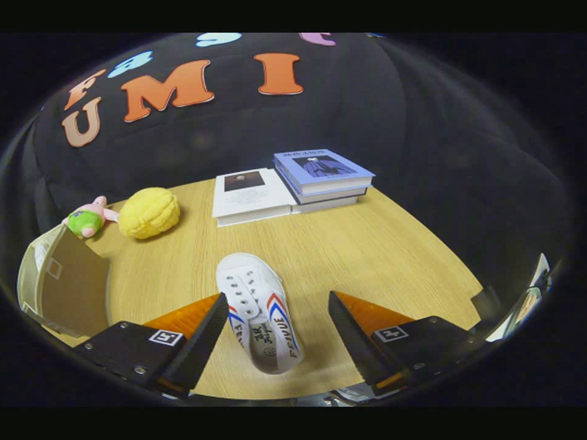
Q: In terms of depth, which comes first from the camera: the white book at 250,195 or the wooden table at 369,256? Answer in JSON.
A: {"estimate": "wooden table"}
Q: closer one? the yellow plush toy at 149,212 / the white shoe at 259,311
Answer in JSON.
A: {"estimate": "white shoe"}
Q: Please determine how far apart the wooden table at 369,256 and the yellow plush toy at 149,212 are. Answer in cm. Answer in JSON.
A: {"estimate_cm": 39.6}
Q: Which one's nearer, the spot at pixel 388,240 or the spot at pixel 285,374? Answer in JSON.
A: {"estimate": "spot at pixel 285,374"}
